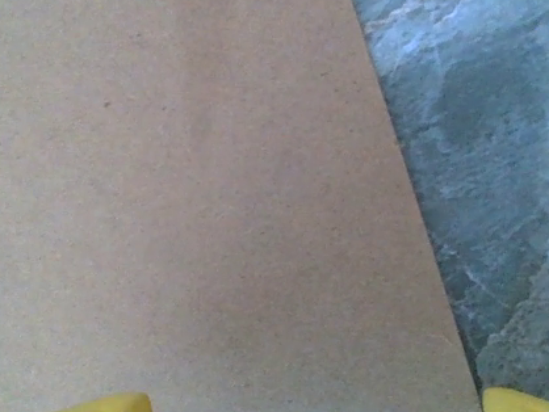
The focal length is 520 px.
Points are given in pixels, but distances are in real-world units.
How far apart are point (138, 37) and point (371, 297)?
0.064 metres

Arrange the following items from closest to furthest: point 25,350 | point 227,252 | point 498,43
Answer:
point 498,43, point 227,252, point 25,350

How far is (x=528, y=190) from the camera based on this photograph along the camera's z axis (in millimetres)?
81

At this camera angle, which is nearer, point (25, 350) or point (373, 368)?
point (373, 368)

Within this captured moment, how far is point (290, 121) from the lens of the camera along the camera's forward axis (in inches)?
3.60

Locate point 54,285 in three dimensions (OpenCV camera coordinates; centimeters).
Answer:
(-4.8, 1.7, 11.5)

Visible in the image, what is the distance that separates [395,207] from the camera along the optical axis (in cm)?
8.8

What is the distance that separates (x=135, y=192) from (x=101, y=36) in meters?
0.030

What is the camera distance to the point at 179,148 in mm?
99

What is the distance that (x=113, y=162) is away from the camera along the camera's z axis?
4.11 inches

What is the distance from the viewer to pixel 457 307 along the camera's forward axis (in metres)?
0.088

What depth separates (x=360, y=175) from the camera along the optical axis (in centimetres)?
8.9

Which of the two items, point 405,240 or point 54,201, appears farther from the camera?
point 54,201

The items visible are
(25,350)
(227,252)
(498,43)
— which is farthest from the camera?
(25,350)

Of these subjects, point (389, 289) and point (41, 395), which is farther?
point (41, 395)

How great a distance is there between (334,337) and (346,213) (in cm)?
2.4

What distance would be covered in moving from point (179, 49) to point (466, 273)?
0.214 ft

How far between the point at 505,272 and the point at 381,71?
0.131 ft

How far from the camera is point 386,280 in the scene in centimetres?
9.1

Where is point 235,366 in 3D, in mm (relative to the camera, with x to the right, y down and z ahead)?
(-8, 33, 104)

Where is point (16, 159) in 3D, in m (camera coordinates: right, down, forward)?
(-0.054, -0.010, 0.112)

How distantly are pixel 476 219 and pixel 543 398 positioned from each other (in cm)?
3.4

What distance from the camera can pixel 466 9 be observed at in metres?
0.080
